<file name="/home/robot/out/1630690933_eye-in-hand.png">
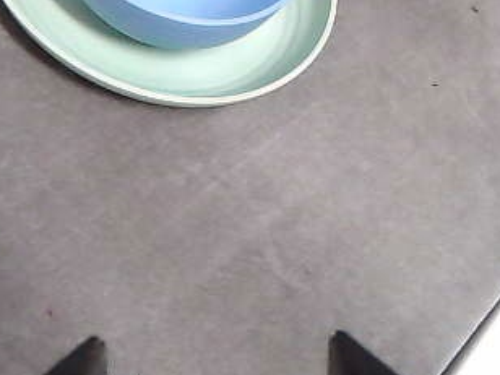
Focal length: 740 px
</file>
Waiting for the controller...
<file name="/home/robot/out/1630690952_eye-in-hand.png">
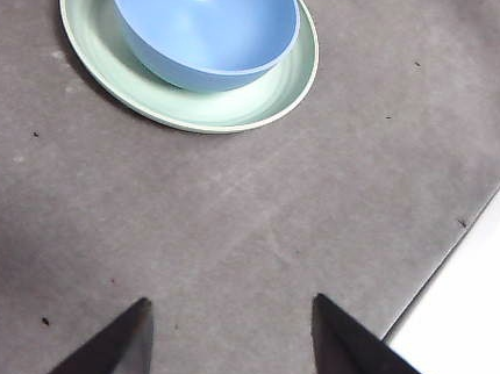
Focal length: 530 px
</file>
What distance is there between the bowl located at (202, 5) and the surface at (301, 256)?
221 mm.

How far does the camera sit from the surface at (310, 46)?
433 mm.

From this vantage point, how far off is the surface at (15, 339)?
286 mm.

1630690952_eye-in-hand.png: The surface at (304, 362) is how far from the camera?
336 mm.

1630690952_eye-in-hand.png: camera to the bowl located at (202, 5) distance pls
434 mm.

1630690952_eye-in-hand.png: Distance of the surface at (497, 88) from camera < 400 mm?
Nope.

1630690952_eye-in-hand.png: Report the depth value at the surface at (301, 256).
369 mm.

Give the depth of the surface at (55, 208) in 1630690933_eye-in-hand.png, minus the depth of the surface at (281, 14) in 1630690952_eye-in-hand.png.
-67 mm.

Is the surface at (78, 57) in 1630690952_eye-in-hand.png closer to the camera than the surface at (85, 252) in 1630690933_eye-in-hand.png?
Nope.

